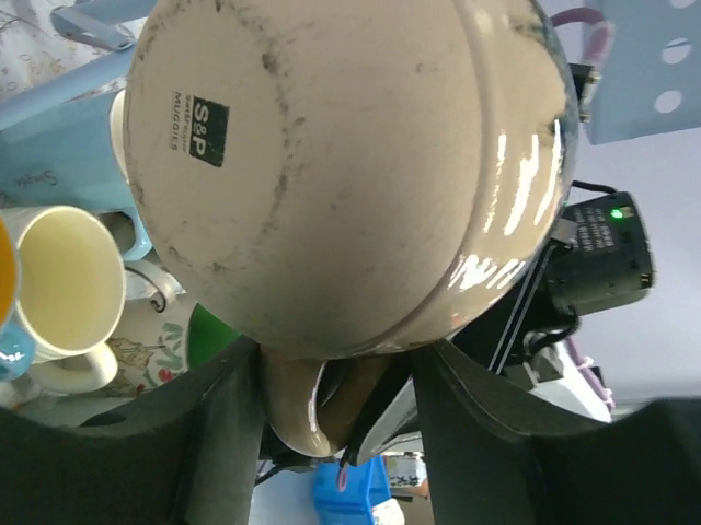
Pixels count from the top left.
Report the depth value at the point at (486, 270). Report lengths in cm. 9.2
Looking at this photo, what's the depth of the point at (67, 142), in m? 0.298
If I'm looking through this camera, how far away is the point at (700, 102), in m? 0.401
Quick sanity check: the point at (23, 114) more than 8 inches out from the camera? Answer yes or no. Yes.
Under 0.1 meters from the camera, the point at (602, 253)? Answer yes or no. No.
